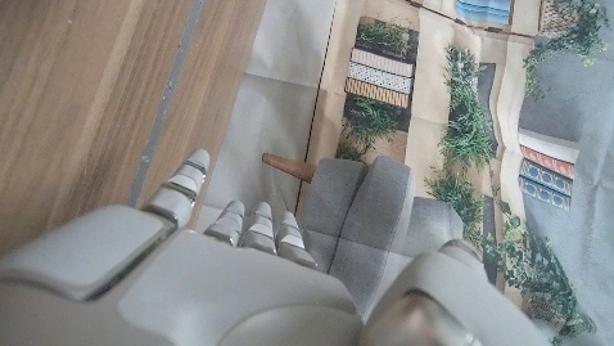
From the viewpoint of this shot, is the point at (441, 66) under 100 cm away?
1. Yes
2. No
1. Yes
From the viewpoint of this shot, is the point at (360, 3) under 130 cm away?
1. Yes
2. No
1. Yes
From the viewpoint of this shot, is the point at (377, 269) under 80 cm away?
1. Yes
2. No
1. Yes
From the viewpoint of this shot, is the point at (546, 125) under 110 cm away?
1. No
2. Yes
2. Yes
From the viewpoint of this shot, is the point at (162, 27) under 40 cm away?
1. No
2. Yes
2. Yes
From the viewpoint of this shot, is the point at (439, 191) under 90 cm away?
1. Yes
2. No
1. Yes
